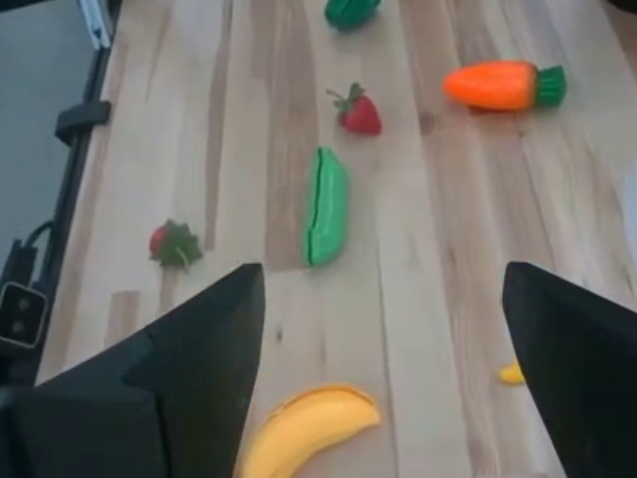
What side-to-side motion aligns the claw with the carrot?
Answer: right: 11.6 centimeters
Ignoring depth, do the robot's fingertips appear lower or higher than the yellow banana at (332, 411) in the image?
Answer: higher
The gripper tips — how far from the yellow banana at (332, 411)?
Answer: 24.0 centimeters
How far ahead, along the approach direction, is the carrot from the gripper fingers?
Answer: 31.2 centimeters
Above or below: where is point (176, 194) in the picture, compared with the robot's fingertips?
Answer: above
